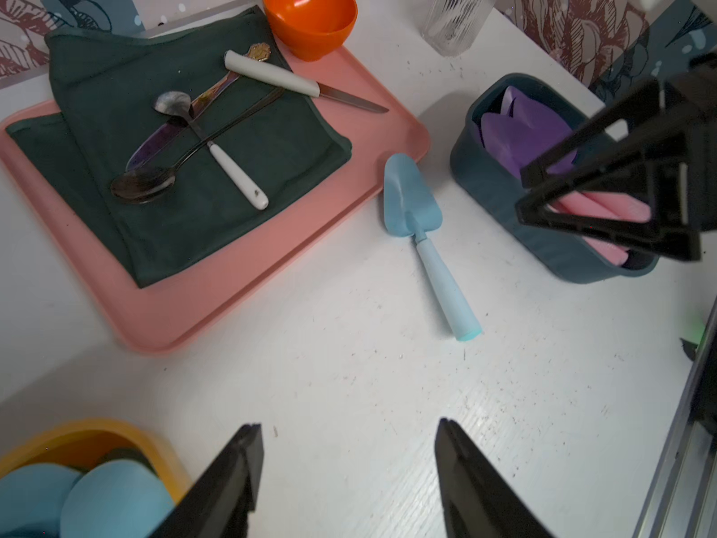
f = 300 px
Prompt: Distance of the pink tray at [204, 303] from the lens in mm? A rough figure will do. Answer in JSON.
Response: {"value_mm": 264}

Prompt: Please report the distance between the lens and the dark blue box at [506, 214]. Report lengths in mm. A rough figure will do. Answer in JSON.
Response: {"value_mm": 352}

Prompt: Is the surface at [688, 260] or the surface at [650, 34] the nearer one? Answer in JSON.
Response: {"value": "surface at [688, 260]"}

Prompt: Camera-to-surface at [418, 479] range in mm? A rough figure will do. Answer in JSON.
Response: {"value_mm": 261}

